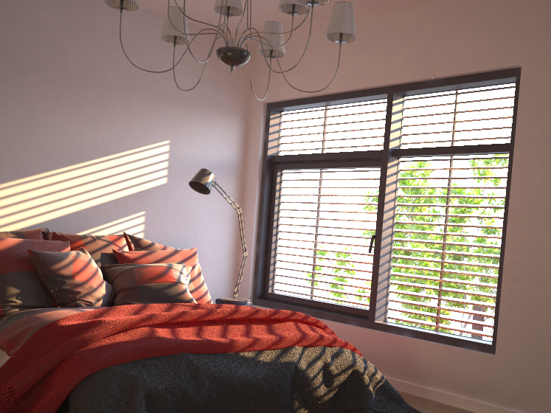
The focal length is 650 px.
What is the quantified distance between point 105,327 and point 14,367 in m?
0.53

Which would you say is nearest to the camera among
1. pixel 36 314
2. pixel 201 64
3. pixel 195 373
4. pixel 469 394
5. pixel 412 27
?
pixel 195 373

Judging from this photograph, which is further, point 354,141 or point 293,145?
point 293,145

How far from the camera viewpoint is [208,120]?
6153 millimetres

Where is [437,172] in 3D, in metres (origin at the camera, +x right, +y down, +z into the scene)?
(1.24, -0.25, 4.98)

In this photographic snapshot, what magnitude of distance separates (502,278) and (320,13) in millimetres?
2587

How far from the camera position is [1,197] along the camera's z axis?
16.2 ft

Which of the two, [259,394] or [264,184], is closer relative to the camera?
[259,394]

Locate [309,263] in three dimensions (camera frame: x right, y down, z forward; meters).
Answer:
(0.31, 0.52, 5.93)

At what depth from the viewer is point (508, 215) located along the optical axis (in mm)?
4315

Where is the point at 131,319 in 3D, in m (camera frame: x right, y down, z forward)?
(-0.75, 0.59, 3.39)

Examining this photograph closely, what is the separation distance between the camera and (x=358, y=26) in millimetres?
5495

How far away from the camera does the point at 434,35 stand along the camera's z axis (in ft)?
16.1

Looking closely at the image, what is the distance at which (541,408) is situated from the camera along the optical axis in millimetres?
4005

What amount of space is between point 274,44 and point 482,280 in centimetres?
223

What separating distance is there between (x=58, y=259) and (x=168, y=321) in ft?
4.19

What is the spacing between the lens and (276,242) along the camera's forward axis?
630 cm

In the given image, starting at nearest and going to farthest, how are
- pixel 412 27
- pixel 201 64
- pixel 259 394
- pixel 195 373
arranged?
pixel 195 373, pixel 259 394, pixel 412 27, pixel 201 64

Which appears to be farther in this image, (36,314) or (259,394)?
(36,314)

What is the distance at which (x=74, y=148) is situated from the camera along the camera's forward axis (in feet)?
17.4

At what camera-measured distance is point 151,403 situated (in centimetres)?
307

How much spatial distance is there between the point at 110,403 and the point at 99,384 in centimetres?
11

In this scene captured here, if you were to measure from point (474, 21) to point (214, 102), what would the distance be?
8.24 ft
